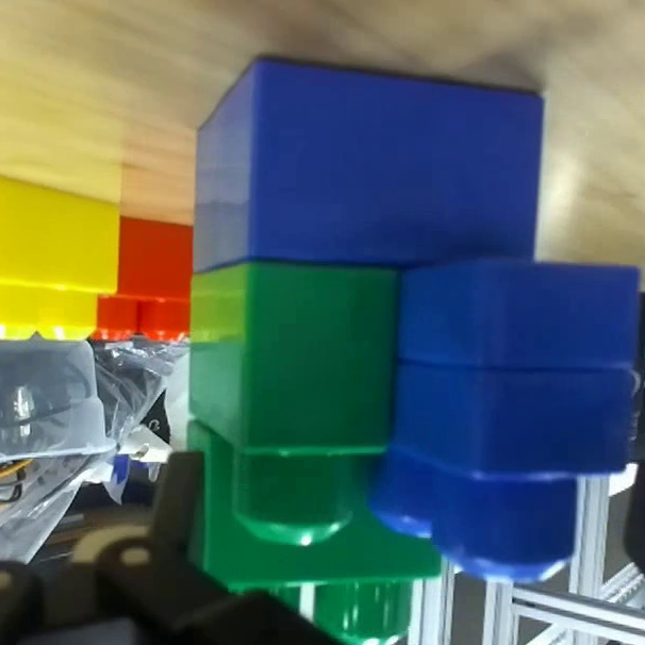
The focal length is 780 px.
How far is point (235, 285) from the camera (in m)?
0.160
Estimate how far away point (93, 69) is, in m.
0.167
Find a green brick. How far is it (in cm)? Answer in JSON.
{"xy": [295, 323], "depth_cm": 15.4}
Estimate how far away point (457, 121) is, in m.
0.160
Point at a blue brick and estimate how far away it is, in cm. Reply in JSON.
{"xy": [370, 168], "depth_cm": 15.6}
